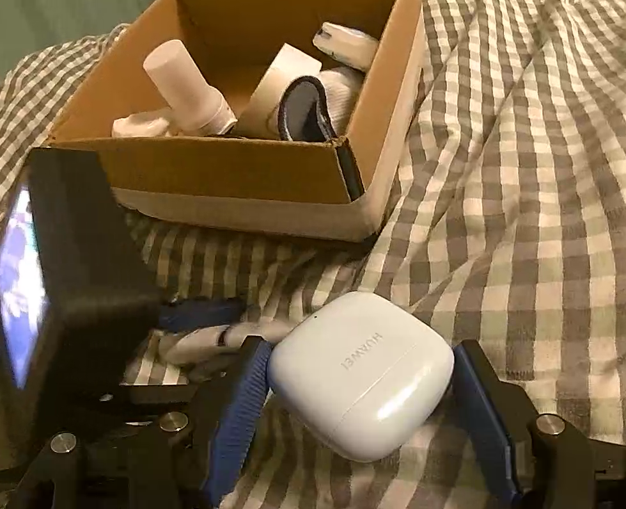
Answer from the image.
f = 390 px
Q1. Give an estimate of the distance between the white bottle at (183, 82) and the point at (536, 183).
(a) 0.47 metres
(b) 0.23 metres
(c) 0.12 metres
A1. (b)

Q2. What's the spatial distance between the white earbud case at (362, 383) and the open cardboard box at (234, 171)?
(a) 0.13 metres
(b) 0.06 metres
(c) 0.03 metres
A2. (a)

Q3. What depth would a depth sensor at the camera report for the white bottle at (183, 82)?
(a) 0.07 metres
(b) 0.10 metres
(c) 0.25 metres
(d) 0.16 metres
A3. (c)

